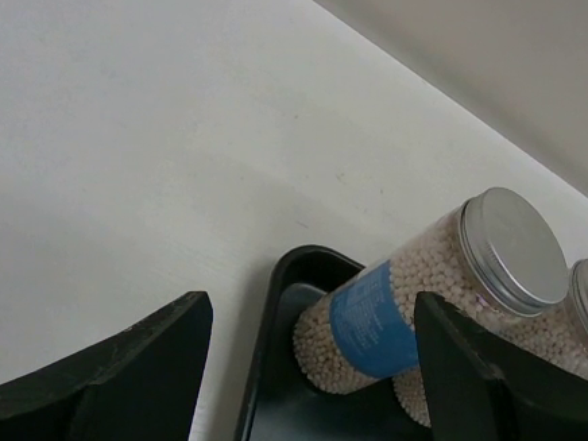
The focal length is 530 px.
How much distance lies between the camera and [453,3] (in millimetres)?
539

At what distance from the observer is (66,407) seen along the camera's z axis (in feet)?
0.236

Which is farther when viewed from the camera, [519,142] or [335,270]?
[519,142]

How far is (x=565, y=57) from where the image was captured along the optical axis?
22.14 inches

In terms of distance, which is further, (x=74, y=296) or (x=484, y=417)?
(x=74, y=296)

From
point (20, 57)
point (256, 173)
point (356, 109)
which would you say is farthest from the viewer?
point (356, 109)

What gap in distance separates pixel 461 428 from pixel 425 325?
0.038 metres

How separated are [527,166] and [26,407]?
0.644 metres

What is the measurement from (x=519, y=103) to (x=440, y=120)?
133mm

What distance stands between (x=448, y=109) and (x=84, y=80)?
1.274ft

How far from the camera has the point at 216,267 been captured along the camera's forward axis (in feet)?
1.028

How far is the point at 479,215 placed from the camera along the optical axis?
21.5 cm

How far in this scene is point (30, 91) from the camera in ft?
1.005

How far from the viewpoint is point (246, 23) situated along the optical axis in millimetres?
449

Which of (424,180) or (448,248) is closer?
(448,248)

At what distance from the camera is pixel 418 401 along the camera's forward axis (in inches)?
12.66

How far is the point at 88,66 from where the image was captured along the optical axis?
33.7 cm

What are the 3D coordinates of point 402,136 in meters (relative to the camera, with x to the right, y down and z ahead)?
(0.103, -0.079, 0.496)

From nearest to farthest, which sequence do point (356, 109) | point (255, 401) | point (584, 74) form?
point (255, 401), point (356, 109), point (584, 74)

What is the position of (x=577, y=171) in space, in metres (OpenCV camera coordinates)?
(0.376, -0.065, 0.675)

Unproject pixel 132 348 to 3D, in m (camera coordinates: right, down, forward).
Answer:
(-0.030, 0.024, 0.100)

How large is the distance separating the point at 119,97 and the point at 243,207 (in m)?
0.102

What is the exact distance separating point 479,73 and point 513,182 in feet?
0.429
